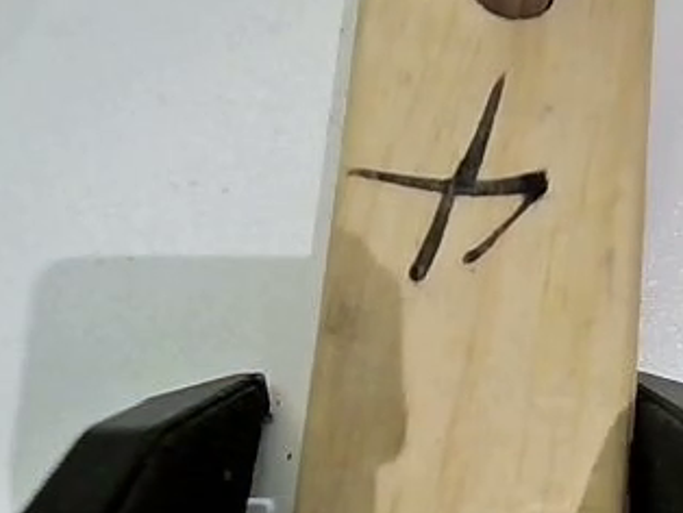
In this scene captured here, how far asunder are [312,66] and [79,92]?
41mm

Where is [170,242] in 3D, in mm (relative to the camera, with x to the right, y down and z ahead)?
(-28, -2, 116)

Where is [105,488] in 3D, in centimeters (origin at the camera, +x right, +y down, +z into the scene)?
(-2.3, 2.3, 6.5)

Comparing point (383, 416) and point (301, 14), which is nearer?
point (383, 416)

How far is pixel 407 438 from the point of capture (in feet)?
0.265

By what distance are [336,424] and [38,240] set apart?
6.6 cm

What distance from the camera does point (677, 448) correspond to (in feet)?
0.227

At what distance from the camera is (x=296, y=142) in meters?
0.119

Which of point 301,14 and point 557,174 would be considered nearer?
point 557,174

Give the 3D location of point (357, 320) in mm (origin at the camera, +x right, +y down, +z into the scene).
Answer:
(2, 9, 88)

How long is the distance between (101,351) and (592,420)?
0.078 metres

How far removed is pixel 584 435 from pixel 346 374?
0.102 feet

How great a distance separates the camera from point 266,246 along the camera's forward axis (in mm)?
114

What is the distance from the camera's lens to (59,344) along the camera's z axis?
11.3 centimetres

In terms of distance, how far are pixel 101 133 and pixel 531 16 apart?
0.074 m

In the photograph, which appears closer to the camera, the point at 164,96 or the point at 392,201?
the point at 392,201

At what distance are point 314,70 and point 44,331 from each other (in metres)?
0.063

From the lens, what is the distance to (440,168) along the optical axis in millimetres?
93

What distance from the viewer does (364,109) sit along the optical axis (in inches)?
3.87

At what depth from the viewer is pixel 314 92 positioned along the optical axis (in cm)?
12.2

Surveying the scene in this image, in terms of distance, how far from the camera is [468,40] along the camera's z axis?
9.8 cm
